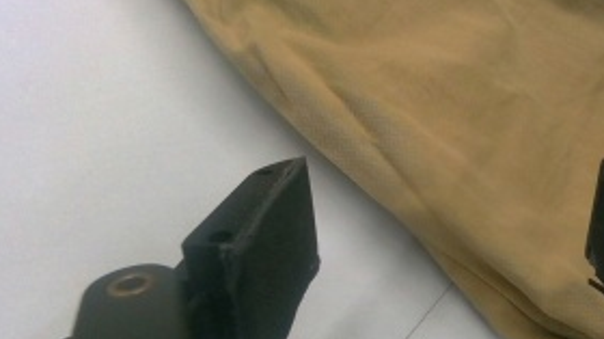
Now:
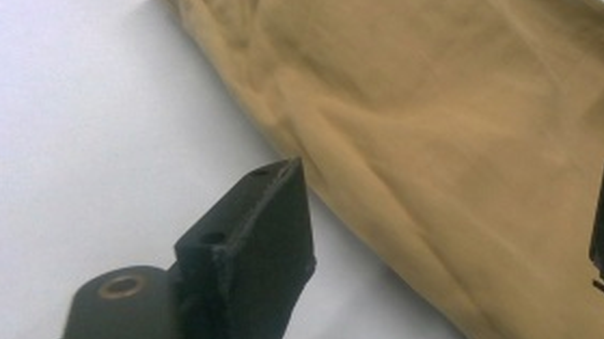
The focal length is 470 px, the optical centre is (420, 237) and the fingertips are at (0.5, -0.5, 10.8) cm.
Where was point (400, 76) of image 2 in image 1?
[360, 11]
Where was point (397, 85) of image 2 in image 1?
[357, 18]
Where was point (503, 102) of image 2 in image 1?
[458, 35]
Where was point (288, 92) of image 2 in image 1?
[254, 24]
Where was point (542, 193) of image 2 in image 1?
[492, 115]
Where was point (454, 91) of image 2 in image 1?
[411, 25]
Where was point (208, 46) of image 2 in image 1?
out of view
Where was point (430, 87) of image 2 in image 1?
[388, 21]
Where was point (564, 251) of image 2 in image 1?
[510, 165]
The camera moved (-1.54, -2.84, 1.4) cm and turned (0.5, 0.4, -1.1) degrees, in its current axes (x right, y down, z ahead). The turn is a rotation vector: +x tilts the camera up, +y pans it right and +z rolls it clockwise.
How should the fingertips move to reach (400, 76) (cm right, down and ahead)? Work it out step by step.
Same point in image 1: (360, 11)
Lens distortion: small
Corrected for the turn = (360, 11) rotated by (-0.5, -0.4, 1.1) degrees = (361, 15)
Shift in y = 15 − 76 = -61 px
Pixels from centre = 15 − 237 = -222 px
Depth = (focal length × move down − pixels from centre × move ahead) / shift = (470 × (-2.84) − (-222) × 1.4) / (-61) = (-1334.8 − (-310.8)) / (-61) = -1024 / (-61) = 16.8 cm
Right of the camera = (x − centre x) × depth / focal length = (400 − 420) × 16.8 / 470 = -0.7 cm
Down from the camera = (y − centre y) × depth / focal length = (76 − 237) × 16.8 / 470 = -5.8 cm
Offset = (right, down, depth) − fingertips = (-0.7, -5.8, 16.8) − (0.5, -0.5, 10.8) = (-1.2, -5.3, 6.0) cm
Is that point where the fingertips would close? no
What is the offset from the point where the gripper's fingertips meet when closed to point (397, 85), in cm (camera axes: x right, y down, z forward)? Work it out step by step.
Same point in image 1: (357, 18)
Lens distortion: small
Corrected for the turn = (357, 18) rotated by (-0.5, -0.4, 1.1) degrees = (358, 22)
Shift in y = 22 − 85 = -63 px
Pixels from centre = 22 − 237 = -215 px
Depth = (focal length × move down − pixels from centre × move ahead) / shift = (470 × (-2.84) − (-215) × 1.4) / (-63) = (-1334.8 − (-301)) / (-63) = -1033.8 / (-63) = 16.4 cm
Right of the camera = (x − centre x) × depth / focal length = (397 − 420) × 16.4 / 470 = -0.8 cm
Down from the camera = (y − centre y) × depth / focal length = (85 − 237) × 16.4 / 470 = -5.3 cm
Offset = (right, down, depth) − fingertips = (-0.8, -5.3, 16.4) − (0.5, -0.5, 10.8) = (-1.3, -4.8, 5.6) cm
Is that point where the fingertips would close? no
